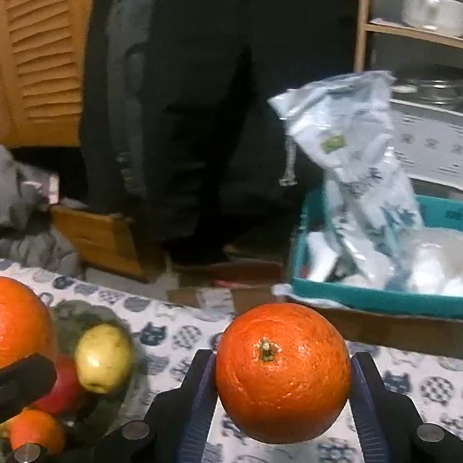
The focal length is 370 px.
If you slide a sheet of paper down over the printed photo from its top edge, which of the small orange fruit at pixel (38, 431) or the yellow-green pear gets hidden first? Answer: the yellow-green pear
To push the smaller orange at pixel (283, 372) toward the yellow-green pear, should I put my hand on the right or left side of the smaller orange at pixel (283, 372), as seen from the camera? Answer: right
If you removed whichever of the yellow-green pear or the smaller orange at pixel (283, 372) is further right in the image, which would remain? Answer: the yellow-green pear
Which way should the camera turn, right or left, for the small orange fruit at pixel (38, 431) to leave the frame before whatever is at the centre of the current view does? Answer: right
If the camera rolled a half turn around its lens axis, which side of the image would the teal box at pixel (419, 301) be on, right or left? Answer: left
Would pulling the teal box at pixel (419, 301) to the left bring it closer to the centre of the photo? Answer: yes
